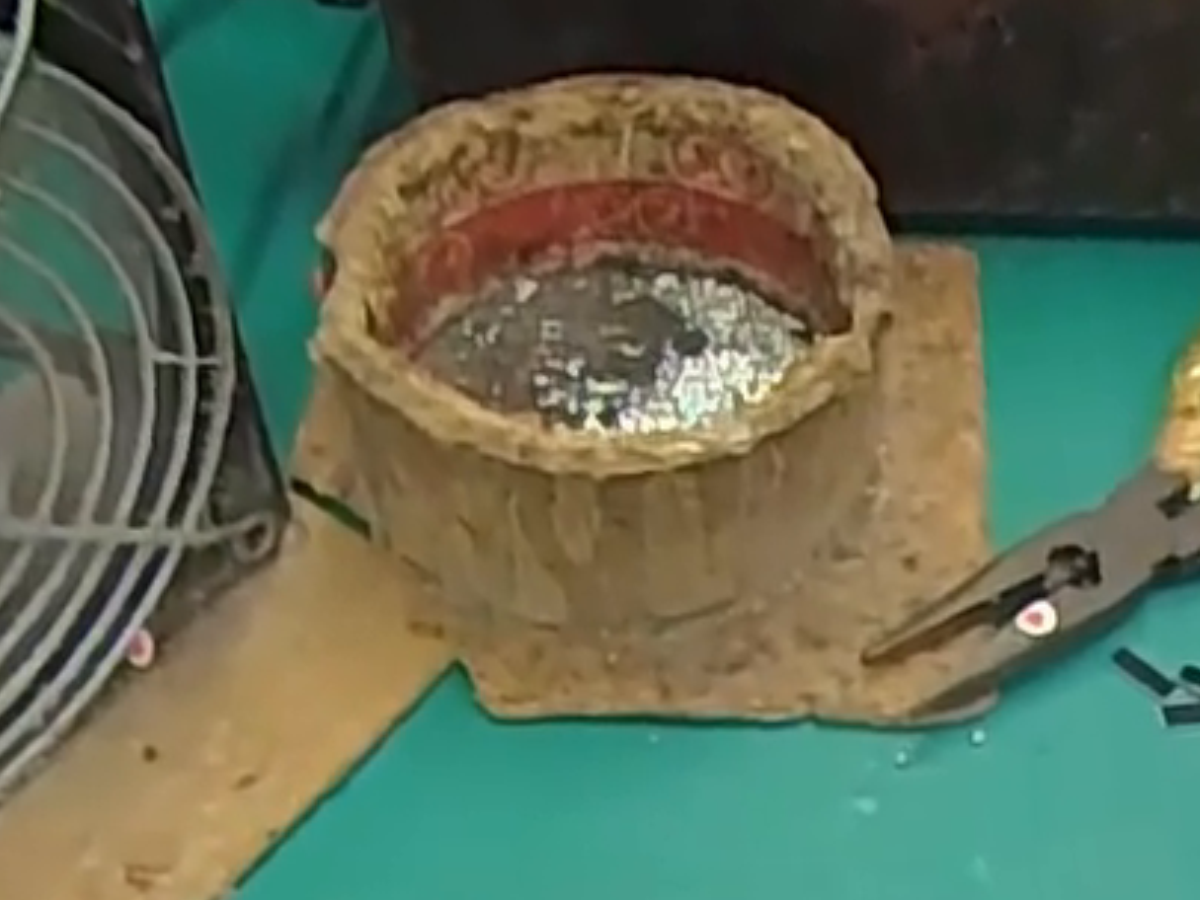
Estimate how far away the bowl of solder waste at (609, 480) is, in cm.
27.7
